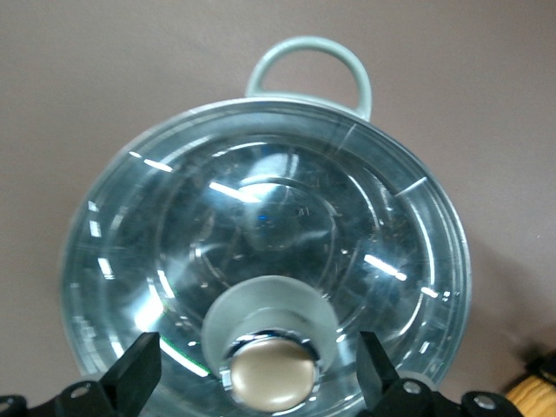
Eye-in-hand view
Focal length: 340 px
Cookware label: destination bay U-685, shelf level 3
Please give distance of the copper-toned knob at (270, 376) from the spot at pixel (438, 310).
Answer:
roughly 126 millimetres
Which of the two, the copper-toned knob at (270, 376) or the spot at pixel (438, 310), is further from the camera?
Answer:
the spot at pixel (438, 310)
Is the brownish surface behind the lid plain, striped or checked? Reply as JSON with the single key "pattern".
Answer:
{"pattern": "plain"}
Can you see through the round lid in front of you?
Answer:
Yes, it's clear.
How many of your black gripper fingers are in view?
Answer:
Two of your black gripper fingers are in view.
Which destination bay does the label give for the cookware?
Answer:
The label gives destination bay U-685.
